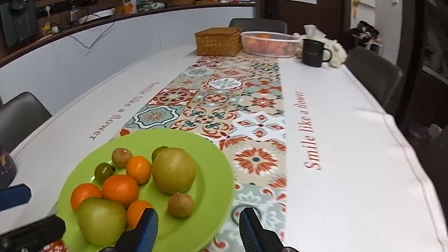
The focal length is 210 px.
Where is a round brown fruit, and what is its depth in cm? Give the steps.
Pixel: (174, 167)
Endpoints: (152, 170), (195, 170)
Apparent size = 195 - 152 = 43 px
Real size: about 4.7 cm
Distance from the camera = focal length * real size / apparent size = 210 * 4.7 / 43 = 23.0 cm
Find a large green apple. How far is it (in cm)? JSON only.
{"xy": [100, 219], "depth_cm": 16.2}
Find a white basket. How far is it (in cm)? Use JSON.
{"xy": [256, 42], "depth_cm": 69.7}
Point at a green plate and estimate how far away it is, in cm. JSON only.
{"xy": [181, 239], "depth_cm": 17.8}
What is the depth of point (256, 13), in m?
1.480
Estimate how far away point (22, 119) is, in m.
0.425
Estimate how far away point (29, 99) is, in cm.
44.7
